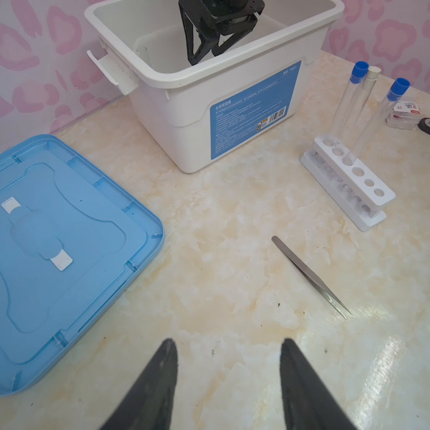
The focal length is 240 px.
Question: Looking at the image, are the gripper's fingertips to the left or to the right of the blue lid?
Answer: right

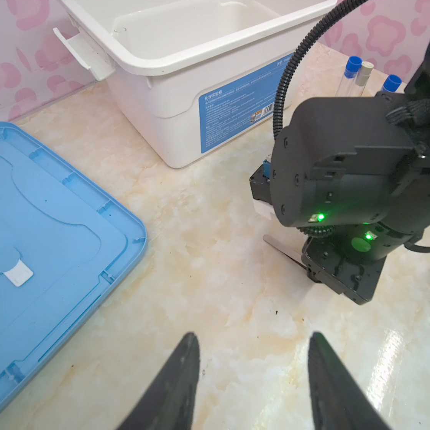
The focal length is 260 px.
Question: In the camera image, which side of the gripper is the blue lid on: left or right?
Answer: left

